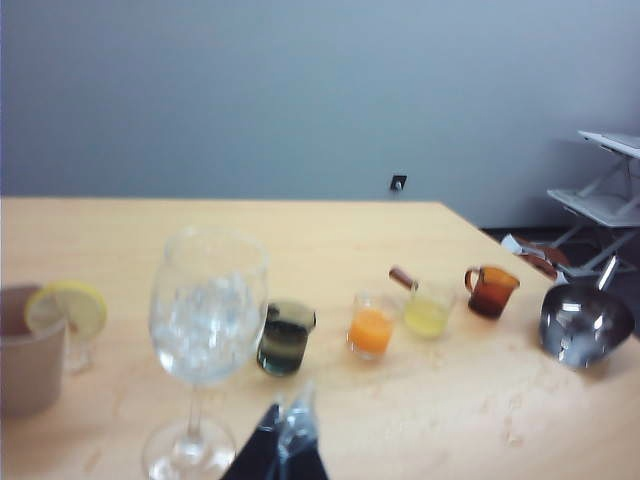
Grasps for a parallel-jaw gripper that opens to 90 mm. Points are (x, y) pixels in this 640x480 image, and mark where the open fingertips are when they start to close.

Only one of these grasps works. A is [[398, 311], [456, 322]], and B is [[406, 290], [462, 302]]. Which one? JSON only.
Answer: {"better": "A", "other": "finger_hits_object"}

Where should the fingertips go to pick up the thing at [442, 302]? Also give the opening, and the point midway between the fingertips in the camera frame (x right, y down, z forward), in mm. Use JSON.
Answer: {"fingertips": [[397, 300], [456, 312]], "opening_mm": 86, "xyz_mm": [139, 93, 641]}

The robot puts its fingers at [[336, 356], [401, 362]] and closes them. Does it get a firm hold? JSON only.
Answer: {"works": false, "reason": "misses"}

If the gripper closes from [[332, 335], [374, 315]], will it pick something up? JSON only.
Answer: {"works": true}

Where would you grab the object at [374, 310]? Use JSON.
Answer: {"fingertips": [[335, 330], [395, 334]]}

